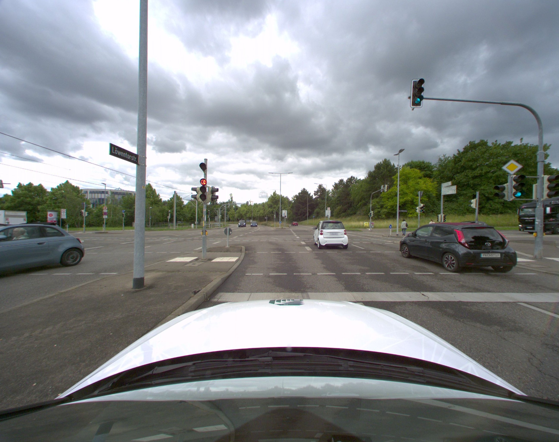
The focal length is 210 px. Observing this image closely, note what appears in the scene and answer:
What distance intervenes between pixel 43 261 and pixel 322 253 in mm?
9843

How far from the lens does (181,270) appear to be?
642 centimetres

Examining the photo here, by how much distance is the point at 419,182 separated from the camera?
151 feet

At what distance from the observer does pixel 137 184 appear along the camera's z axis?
14.1 ft

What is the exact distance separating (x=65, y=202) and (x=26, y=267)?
54.8 metres

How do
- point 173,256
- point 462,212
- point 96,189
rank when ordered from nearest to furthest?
point 173,256, point 462,212, point 96,189

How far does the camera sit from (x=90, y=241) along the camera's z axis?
7972mm

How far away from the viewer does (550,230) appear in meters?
21.2

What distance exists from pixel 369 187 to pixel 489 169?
73.6ft

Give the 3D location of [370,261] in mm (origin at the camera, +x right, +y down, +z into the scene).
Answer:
(3209, 1510, 7672)

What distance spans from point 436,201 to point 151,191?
74.8 m

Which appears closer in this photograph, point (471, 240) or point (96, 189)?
point (471, 240)

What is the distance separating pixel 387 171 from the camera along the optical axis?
166 ft

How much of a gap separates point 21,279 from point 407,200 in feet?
182

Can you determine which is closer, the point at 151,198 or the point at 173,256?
the point at 173,256

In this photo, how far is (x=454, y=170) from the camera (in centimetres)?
4581

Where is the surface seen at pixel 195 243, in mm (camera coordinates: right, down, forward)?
(-5929, 1613, 14108)

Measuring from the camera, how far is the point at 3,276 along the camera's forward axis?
5793mm

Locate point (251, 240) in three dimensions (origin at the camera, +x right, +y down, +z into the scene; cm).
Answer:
(-249, 162, 1643)

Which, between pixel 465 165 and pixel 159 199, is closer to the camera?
pixel 465 165

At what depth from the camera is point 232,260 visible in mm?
7989

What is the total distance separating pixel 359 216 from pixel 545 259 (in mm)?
57631

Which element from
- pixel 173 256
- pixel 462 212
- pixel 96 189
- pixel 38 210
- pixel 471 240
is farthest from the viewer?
pixel 96 189
